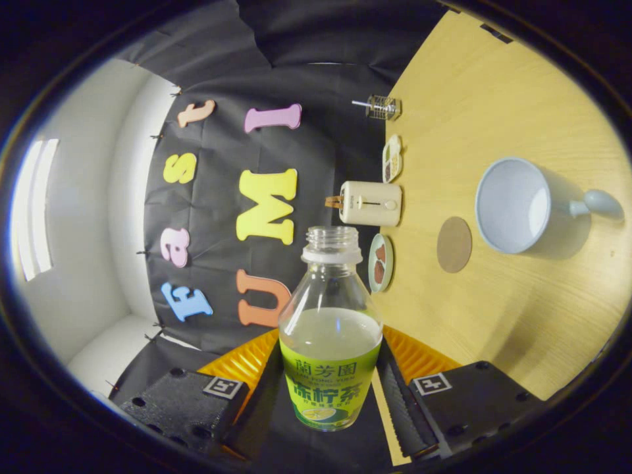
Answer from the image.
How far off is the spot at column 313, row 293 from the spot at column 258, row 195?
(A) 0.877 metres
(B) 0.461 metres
A
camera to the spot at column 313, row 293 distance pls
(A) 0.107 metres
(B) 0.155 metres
A
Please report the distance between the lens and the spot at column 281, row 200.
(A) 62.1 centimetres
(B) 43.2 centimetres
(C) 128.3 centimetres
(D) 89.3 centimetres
D
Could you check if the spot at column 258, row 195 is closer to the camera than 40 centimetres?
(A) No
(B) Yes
A
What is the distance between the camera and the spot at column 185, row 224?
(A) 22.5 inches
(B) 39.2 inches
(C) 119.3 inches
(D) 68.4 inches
B
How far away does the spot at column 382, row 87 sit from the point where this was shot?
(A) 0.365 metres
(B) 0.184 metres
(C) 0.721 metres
C
